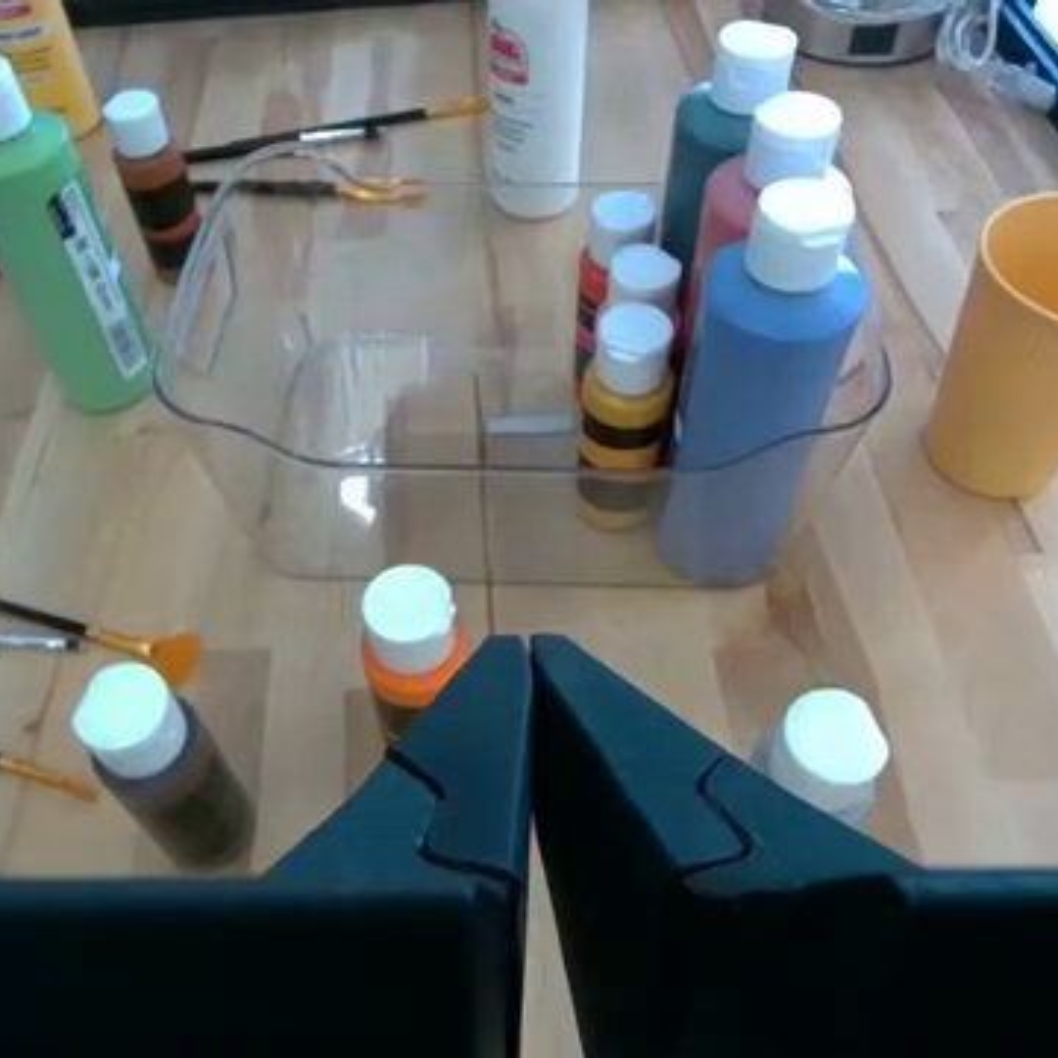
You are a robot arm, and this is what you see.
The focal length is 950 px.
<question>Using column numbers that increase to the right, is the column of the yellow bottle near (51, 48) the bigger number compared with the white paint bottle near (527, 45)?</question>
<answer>No.</answer>
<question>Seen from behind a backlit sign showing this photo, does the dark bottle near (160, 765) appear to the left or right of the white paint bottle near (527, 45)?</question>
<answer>Right.</answer>
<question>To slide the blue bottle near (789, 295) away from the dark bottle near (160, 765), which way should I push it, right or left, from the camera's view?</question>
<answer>Right.</answer>
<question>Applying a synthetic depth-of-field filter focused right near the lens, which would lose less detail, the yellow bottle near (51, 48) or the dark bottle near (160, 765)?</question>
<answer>The dark bottle.</answer>
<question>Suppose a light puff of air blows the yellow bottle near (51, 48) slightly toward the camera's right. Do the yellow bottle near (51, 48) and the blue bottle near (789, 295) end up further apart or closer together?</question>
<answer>Closer together.</answer>
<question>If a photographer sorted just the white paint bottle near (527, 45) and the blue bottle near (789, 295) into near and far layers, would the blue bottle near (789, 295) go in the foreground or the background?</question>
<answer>The foreground.</answer>
